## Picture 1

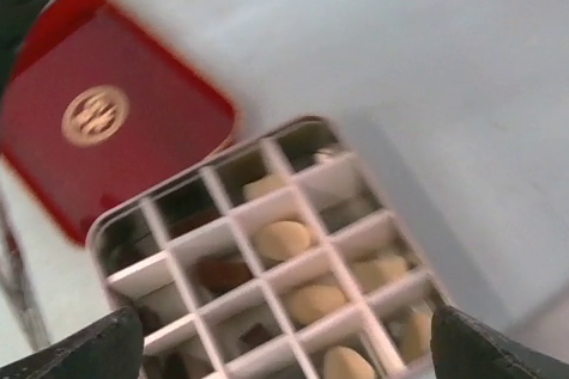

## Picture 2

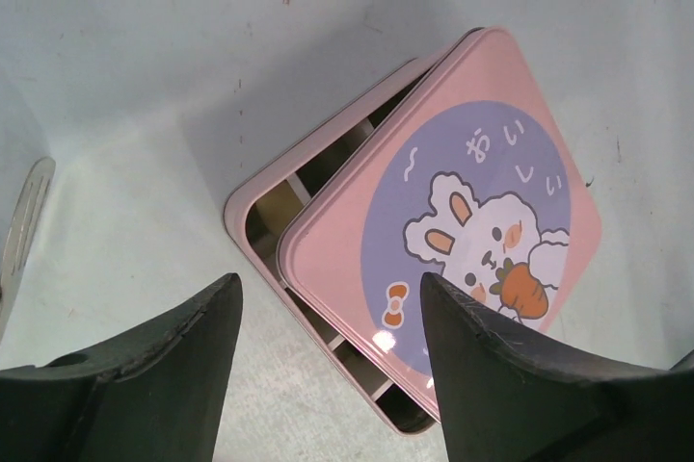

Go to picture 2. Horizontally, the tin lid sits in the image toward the right.
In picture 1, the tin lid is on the left.
